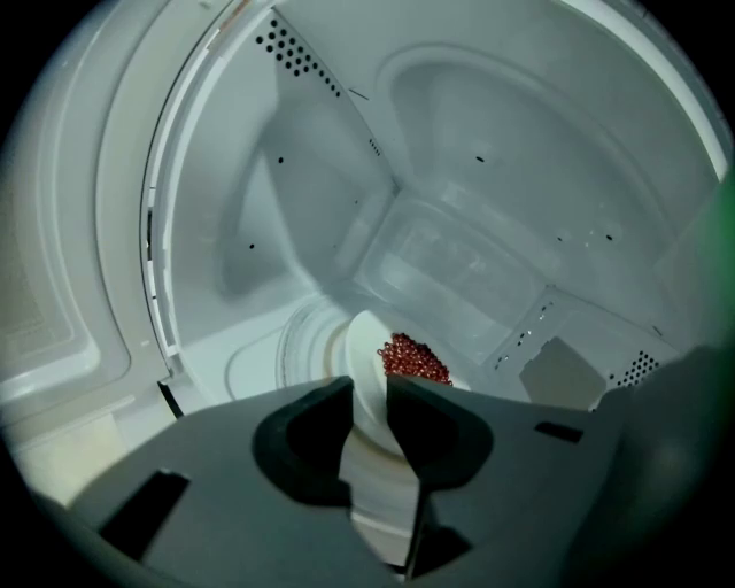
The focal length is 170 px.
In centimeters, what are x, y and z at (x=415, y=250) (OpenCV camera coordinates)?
(6.0, -5.2, 21.9)

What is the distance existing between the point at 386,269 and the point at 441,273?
0.07 meters

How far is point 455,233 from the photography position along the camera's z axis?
0.20m

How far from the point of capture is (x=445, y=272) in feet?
0.70

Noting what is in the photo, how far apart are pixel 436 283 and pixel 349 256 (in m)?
0.12

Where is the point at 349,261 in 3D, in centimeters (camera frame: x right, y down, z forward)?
(-2.4, -3.5, 20.4)

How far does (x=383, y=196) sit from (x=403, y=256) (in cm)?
8.3

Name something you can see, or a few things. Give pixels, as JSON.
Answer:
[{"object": "glass turntable", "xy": [301, 346]}]

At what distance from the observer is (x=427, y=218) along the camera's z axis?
0.20 m

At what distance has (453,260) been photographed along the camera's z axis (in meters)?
0.21

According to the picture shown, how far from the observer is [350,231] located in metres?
0.17

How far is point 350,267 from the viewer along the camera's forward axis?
213mm

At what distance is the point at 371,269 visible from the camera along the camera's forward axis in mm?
232

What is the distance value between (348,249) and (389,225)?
0.07 metres

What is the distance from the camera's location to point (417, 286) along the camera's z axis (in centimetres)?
22.7
